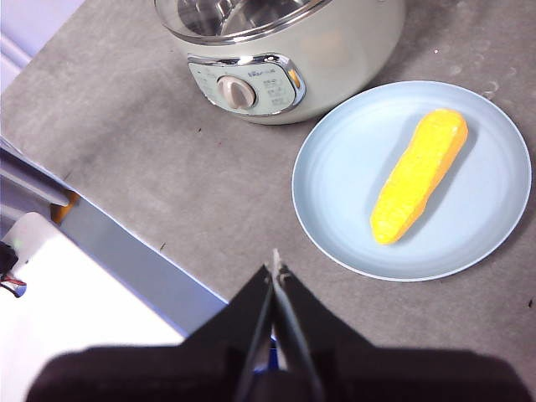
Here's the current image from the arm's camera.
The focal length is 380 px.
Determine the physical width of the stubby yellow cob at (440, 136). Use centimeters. around 3.7 centimeters
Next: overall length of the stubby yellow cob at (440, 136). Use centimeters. around 13.1 centimeters
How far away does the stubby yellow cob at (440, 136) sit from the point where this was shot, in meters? around 0.320 meters
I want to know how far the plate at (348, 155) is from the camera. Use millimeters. around 385 millimeters
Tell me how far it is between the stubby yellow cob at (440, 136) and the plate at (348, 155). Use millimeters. around 91 millimeters
